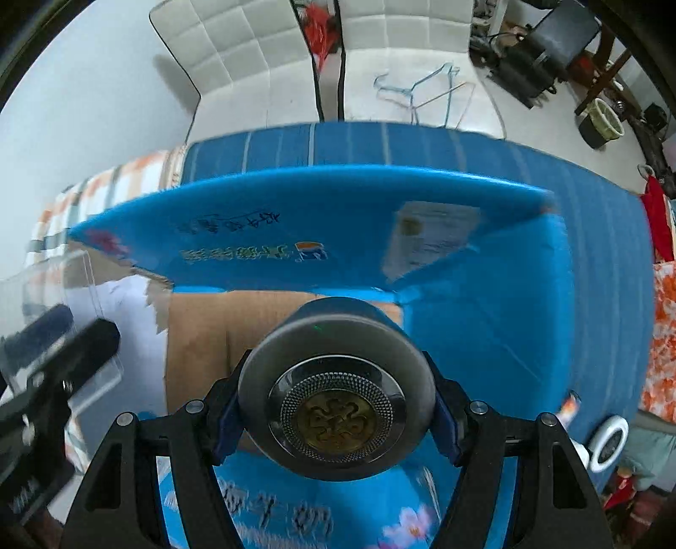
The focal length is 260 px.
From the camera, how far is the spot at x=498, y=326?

~10.7 cm

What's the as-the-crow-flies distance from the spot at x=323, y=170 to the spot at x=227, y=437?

~9.7 cm

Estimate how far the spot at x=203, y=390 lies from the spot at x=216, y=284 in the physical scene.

~9.0 cm

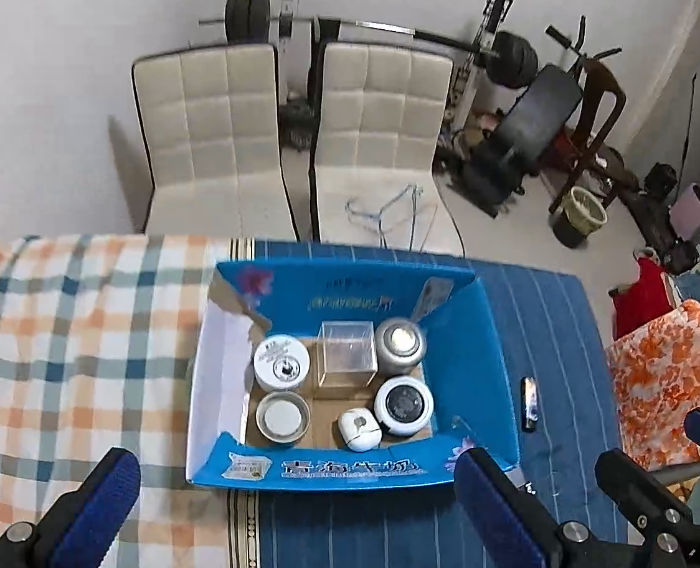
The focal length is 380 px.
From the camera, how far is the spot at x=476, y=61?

~169.2 cm

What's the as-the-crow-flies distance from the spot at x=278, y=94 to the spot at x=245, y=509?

~100.6 cm

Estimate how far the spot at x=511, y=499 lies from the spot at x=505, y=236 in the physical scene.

~190.2 cm

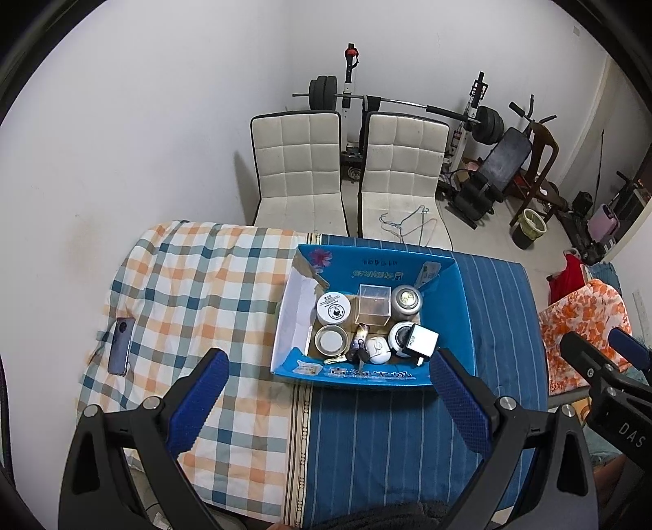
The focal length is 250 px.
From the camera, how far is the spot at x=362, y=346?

~47.8 cm

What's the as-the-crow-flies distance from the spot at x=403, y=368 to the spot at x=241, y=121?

~129.3 cm

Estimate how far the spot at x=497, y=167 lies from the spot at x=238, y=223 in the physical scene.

~187.6 cm

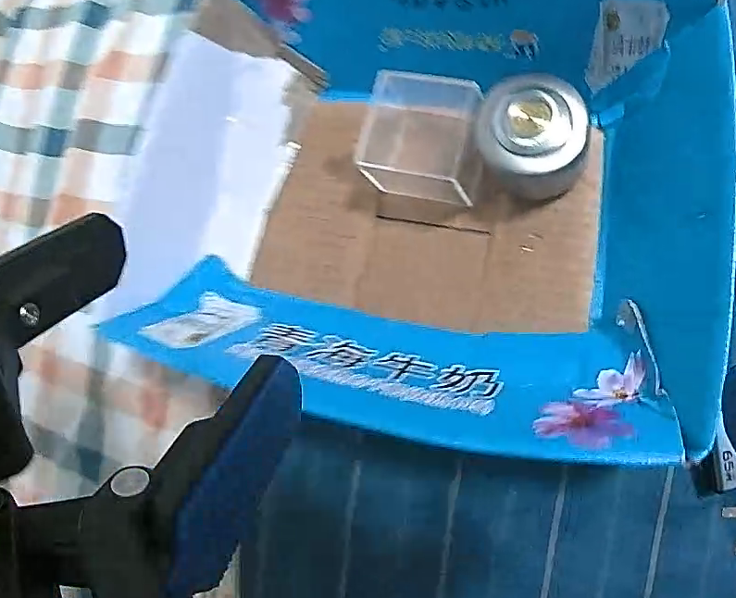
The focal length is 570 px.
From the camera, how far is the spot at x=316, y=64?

~39.0 cm

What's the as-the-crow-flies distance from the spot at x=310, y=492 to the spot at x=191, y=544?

~32.0 cm

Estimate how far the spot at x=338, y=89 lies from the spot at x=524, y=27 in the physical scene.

~15.6 cm

